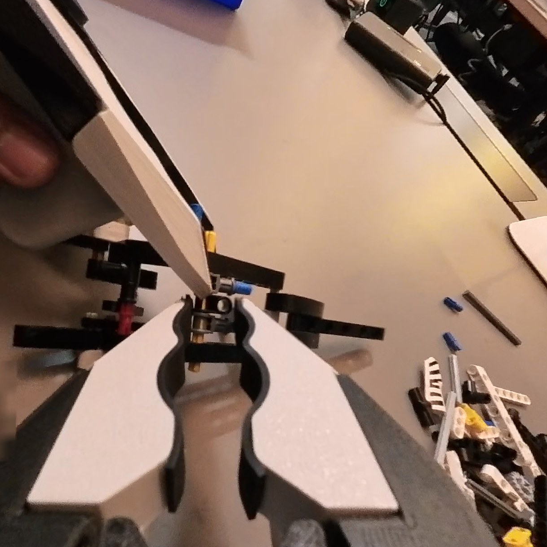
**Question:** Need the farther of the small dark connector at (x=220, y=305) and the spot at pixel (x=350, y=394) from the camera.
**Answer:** small dark connector at (x=220, y=305)

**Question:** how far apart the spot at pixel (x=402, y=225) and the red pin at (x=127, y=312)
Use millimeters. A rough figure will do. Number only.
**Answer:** 285

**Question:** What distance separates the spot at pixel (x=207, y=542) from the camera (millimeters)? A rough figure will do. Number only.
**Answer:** 128

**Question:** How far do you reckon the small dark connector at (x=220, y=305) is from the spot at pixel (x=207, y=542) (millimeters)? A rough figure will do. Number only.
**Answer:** 96

